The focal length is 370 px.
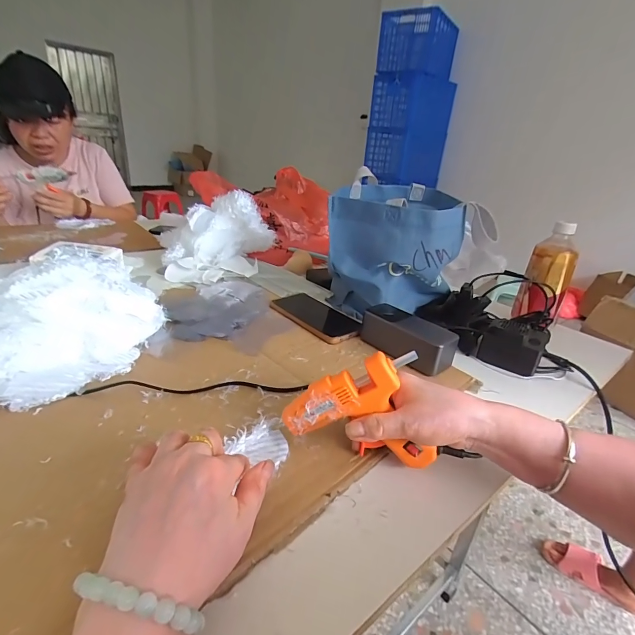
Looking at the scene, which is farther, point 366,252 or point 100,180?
point 100,180

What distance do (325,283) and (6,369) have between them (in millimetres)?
519

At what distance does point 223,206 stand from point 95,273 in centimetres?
40.9

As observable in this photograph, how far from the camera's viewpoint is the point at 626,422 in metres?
1.771

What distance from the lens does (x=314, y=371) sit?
47.2cm

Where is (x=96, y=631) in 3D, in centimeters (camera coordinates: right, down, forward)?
(-10.5, 14.9, 17.3)

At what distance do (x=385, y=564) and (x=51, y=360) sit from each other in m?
0.390

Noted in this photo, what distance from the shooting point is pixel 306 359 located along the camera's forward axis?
495 millimetres

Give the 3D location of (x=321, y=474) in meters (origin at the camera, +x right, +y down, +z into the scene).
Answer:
(0.004, 0.141, 0.328)

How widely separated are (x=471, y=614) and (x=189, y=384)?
1.031 metres

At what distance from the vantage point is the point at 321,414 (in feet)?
1.086

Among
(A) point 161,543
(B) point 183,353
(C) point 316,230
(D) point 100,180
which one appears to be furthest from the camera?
(D) point 100,180

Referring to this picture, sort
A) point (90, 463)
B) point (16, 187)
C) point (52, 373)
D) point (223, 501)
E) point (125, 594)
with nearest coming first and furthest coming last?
1. point (125, 594)
2. point (223, 501)
3. point (90, 463)
4. point (52, 373)
5. point (16, 187)

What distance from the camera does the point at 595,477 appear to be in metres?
0.284

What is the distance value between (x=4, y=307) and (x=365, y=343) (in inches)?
17.71

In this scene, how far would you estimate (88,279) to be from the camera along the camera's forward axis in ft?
1.426

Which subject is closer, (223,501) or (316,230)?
(223,501)

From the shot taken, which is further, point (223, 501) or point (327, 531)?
point (327, 531)

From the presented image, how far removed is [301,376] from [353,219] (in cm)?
25.7

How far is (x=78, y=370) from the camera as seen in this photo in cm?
40.7

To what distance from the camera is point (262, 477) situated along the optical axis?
27.2 centimetres

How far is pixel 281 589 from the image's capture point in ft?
0.805

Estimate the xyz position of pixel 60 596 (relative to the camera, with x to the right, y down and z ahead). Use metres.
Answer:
(-0.159, 0.173, 0.227)
